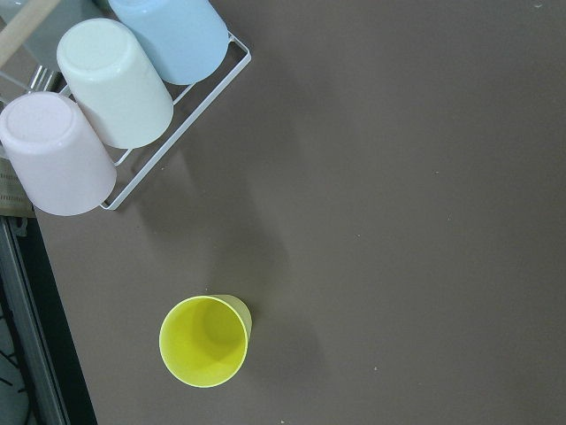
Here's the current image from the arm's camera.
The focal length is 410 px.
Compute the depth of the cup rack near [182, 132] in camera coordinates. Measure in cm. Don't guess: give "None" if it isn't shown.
43.7 cm
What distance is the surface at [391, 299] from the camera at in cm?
40.9 cm
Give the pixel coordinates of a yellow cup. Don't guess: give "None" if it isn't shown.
[204, 340]
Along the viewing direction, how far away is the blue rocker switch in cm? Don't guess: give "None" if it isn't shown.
None
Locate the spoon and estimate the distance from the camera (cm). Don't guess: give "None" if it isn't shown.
None
